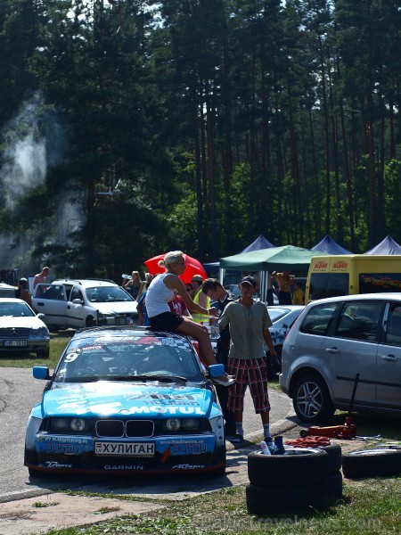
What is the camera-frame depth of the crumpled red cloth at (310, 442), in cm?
901.6
